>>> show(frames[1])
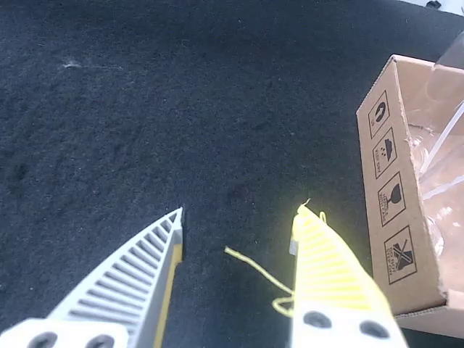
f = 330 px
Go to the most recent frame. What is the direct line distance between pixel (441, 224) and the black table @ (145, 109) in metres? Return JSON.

{"value_m": 0.203}

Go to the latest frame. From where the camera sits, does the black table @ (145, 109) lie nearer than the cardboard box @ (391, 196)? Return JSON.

{"value": false}

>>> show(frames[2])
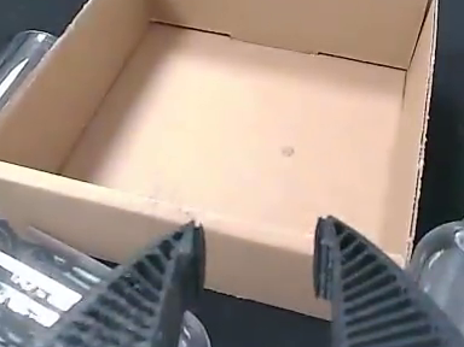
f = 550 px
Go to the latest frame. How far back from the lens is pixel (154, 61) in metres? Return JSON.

{"value_m": 0.294}

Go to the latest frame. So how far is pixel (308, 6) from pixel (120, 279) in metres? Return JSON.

{"value_m": 0.202}

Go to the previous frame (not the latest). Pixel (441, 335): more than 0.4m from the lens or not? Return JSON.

{"value": false}

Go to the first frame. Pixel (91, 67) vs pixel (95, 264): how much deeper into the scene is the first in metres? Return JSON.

{"value_m": 0.080}

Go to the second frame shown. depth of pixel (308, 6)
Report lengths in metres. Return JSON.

{"value_m": 0.270}

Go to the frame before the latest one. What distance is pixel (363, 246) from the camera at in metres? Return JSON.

{"value_m": 0.187}

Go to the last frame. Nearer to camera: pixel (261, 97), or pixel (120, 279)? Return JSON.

{"value": "pixel (120, 279)"}

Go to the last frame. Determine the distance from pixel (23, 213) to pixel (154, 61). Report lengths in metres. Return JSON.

{"value_m": 0.120}

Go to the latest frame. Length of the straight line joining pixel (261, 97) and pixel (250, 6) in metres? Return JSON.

{"value_m": 0.049}

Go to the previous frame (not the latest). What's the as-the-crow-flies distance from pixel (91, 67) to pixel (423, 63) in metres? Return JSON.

{"value_m": 0.224}

